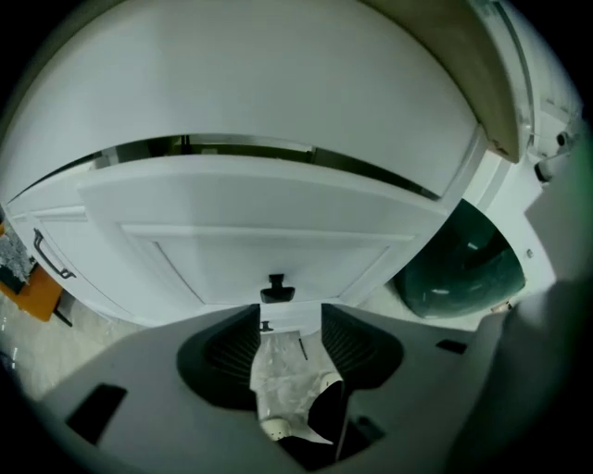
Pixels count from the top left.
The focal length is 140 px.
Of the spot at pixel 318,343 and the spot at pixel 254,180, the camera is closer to the spot at pixel 254,180.
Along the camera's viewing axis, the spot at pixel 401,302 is 72 cm out.
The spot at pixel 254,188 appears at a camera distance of 7 cm.
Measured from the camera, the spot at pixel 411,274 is 65 cm away.
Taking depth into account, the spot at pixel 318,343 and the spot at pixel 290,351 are 13 cm apart.
